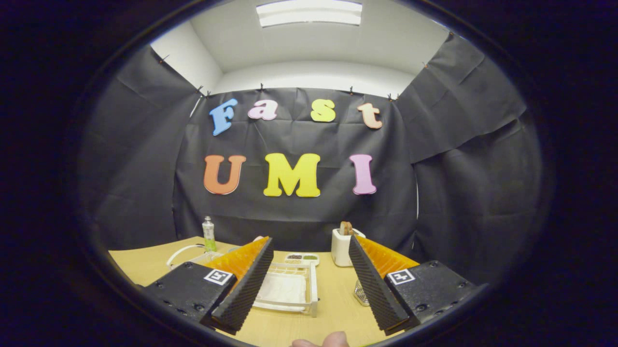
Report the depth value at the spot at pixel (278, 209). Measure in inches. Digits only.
34
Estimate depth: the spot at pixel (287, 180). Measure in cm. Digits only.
90
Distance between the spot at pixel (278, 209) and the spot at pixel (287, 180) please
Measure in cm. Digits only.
20
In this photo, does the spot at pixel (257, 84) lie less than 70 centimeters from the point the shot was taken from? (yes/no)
No
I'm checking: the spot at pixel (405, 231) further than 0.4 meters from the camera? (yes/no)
Yes
